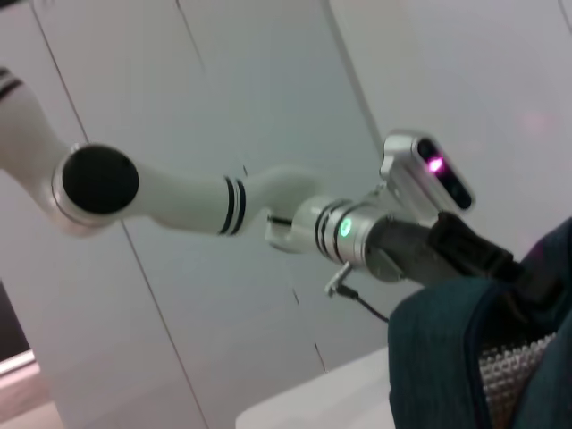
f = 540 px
Depth reading at the spot at (235, 245)?
Answer:
5.1 feet
At what distance from the camera does the spot at (156, 245) appear?
Answer:
5.2 feet
What's the depth of the spot at (526, 160) in this frame?
Answer:
2.9 feet
The spot at (331, 121) — depth?
Answer:
5.1 feet
